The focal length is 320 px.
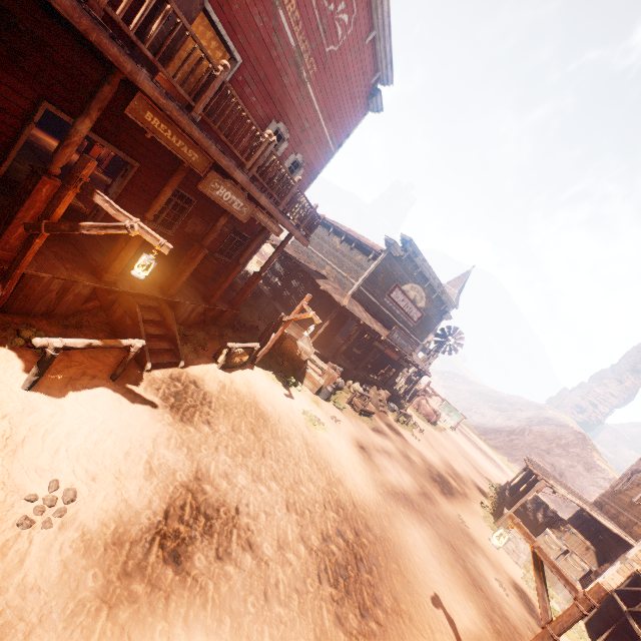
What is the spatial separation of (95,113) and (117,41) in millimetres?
1268

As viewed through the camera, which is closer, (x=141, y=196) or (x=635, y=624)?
(x=141, y=196)

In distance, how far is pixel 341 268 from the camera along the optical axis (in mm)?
19578

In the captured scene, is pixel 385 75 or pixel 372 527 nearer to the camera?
pixel 372 527

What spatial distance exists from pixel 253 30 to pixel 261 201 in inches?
186

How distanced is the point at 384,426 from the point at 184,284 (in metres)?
12.9

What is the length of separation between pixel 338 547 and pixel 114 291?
782 cm

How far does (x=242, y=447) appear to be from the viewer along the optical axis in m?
7.54

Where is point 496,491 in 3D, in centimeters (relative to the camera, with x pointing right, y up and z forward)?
(1374, -1335, 2505)

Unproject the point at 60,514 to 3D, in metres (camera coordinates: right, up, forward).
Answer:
(-3.15, -2.35, 3.88)

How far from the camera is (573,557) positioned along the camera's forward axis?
1535cm

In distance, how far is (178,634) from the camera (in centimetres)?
376

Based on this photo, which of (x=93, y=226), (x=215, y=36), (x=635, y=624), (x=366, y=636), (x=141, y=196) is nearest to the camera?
(x=93, y=226)

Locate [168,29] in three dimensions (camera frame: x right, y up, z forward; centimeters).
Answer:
(-315, 605, 666)

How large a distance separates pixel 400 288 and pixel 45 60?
58.5ft

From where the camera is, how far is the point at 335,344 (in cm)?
2278

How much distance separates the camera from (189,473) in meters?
5.81

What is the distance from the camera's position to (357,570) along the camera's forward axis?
6809mm

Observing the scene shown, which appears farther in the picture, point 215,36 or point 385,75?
point 385,75

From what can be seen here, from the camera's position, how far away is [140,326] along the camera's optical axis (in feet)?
24.3

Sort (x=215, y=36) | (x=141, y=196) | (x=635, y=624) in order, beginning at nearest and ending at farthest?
(x=141, y=196) < (x=215, y=36) < (x=635, y=624)

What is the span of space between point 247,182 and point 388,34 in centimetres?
992

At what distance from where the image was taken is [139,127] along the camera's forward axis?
824 cm
